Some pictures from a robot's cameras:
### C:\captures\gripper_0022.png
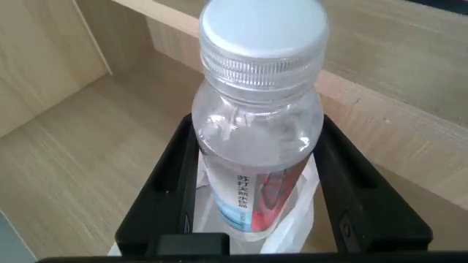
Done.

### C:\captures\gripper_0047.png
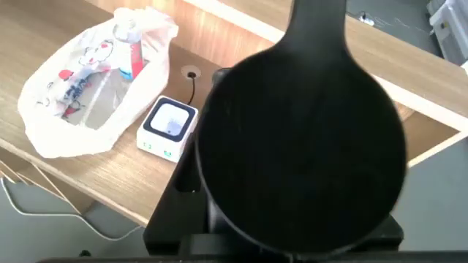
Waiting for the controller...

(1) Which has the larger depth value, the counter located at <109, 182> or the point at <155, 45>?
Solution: The point at <155, 45>
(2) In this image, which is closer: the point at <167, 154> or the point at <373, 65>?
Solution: The point at <373, 65>
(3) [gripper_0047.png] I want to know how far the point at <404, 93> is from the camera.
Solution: 16.0 in
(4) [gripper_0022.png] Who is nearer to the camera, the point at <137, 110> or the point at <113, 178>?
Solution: The point at <113, 178>
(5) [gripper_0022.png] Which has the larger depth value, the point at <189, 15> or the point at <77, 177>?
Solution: The point at <77, 177>
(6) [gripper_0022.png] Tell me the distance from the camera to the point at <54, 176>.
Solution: 17.5 in
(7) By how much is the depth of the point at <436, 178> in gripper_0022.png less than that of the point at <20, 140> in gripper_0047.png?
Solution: 3.4 in
